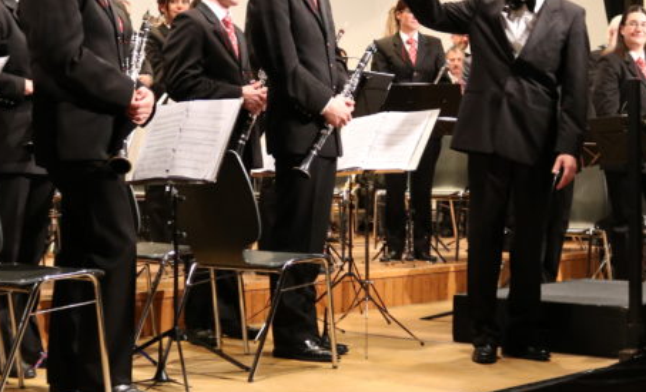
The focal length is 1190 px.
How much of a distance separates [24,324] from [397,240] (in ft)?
13.2

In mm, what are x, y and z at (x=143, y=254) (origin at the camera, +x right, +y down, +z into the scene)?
(-664, 217, 4363)

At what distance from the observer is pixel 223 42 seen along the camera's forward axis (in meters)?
4.90

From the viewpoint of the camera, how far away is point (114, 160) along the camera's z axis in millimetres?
3501

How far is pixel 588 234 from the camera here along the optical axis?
7.20m

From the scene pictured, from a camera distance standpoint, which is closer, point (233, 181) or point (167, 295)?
point (233, 181)

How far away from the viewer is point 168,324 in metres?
5.16

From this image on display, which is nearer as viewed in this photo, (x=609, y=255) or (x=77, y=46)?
(x=77, y=46)

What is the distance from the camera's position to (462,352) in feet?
16.2

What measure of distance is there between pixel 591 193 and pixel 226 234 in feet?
11.7

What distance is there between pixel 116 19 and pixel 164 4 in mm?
3894

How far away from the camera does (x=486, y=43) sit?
15.3 ft

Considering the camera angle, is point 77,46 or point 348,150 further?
point 348,150

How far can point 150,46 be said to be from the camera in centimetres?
744

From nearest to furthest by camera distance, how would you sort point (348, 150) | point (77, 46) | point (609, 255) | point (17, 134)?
1. point (77, 46)
2. point (17, 134)
3. point (348, 150)
4. point (609, 255)

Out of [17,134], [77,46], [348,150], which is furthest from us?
[348,150]

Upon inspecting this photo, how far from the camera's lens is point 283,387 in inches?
159

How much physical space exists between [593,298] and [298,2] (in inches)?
68.8

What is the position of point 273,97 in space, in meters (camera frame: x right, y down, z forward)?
(-0.19, -0.38, 4.53)

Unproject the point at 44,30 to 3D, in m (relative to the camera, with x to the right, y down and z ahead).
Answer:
(-0.83, -0.50, 3.49)

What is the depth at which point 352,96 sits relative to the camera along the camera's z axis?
505 centimetres

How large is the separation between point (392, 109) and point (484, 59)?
1348 millimetres

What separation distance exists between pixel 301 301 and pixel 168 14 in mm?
3380
